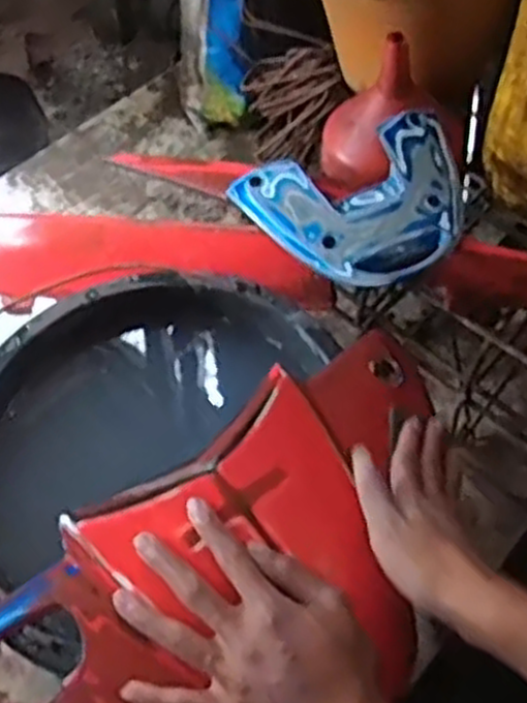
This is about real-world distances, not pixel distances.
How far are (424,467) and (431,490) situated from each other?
2.0 cm

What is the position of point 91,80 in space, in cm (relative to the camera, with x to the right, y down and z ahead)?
(-27.0, -42.6, 123.0)

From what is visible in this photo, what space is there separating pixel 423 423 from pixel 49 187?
2.195 feet

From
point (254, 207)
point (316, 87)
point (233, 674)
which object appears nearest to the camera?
point (233, 674)

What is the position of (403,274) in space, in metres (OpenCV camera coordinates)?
(0.116, -0.066, 0.683)

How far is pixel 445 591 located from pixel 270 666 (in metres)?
0.111

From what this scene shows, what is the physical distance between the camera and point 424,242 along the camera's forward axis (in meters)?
0.690

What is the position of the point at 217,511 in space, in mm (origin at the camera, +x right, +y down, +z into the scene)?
(-31, 102, 556)

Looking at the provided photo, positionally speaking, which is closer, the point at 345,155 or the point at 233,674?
the point at 233,674

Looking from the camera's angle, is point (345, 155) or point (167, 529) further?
point (345, 155)

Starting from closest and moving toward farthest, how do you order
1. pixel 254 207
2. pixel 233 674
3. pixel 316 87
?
pixel 233 674, pixel 254 207, pixel 316 87

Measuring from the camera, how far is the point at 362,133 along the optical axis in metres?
0.764

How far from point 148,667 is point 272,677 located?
0.082 m

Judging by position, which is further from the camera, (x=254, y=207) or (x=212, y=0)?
(x=212, y=0)

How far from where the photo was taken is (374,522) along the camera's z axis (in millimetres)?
550

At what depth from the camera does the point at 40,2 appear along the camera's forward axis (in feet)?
4.201

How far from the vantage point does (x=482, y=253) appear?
2.283 feet

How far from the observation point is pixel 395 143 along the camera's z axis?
73.7 cm

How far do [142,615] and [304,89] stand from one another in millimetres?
670

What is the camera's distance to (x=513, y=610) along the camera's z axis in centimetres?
48.7

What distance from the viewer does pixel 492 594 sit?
1.628ft

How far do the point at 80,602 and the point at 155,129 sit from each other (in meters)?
0.762

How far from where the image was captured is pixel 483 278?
71.0 centimetres
